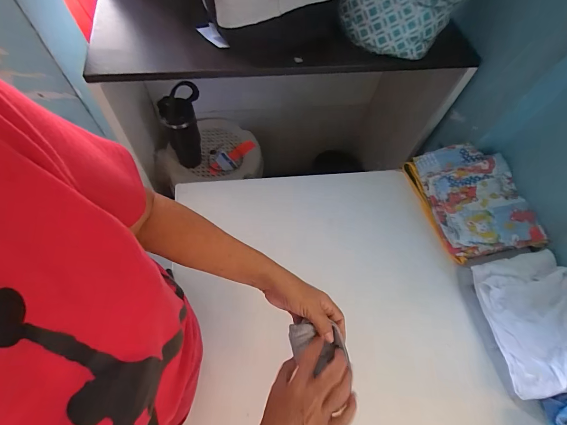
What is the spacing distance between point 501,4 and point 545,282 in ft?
1.843

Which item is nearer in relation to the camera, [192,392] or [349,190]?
[192,392]

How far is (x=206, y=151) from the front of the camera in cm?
99.7

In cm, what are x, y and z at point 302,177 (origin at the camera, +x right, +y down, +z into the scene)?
(4.6, -8.6, 74.4)

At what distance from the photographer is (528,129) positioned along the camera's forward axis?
64.5 centimetres

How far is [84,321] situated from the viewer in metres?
0.218

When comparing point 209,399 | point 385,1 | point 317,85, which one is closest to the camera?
point 209,399

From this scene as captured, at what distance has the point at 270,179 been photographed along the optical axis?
0.730 metres

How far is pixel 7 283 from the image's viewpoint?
0.576ft

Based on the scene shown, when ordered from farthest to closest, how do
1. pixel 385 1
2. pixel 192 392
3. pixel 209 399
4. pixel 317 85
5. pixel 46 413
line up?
pixel 317 85 > pixel 385 1 > pixel 209 399 > pixel 192 392 > pixel 46 413

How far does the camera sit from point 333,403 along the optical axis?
335mm

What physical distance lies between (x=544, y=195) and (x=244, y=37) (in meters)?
0.707

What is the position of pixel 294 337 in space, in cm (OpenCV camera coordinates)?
(1.4, 16.3, 38.7)

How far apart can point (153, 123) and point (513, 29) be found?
982 mm

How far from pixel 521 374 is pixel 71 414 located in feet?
2.196

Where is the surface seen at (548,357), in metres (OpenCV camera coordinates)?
(0.486, 0.267, 0.547)

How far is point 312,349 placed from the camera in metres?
0.376

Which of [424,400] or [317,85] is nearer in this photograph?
[424,400]

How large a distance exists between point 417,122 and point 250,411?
923 millimetres

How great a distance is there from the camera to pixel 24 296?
0.184 metres

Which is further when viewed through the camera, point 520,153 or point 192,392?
point 520,153

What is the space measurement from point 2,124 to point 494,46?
2.779 ft

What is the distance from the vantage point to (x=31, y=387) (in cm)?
18.5
